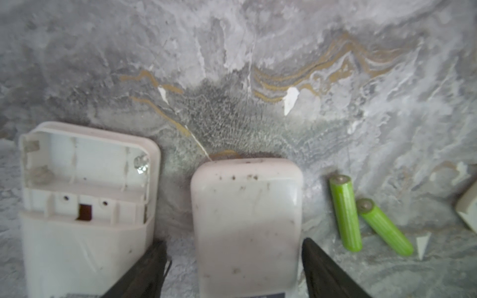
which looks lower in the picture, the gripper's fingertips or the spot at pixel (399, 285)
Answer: The spot at pixel (399, 285).
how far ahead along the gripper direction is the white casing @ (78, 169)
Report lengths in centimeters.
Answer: ~0.7 cm.
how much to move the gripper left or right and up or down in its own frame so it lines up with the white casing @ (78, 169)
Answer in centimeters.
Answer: Left: 7.2 cm; up: 4.7 cm.
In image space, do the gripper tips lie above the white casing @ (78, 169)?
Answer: No.
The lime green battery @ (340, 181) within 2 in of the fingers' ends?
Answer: No.
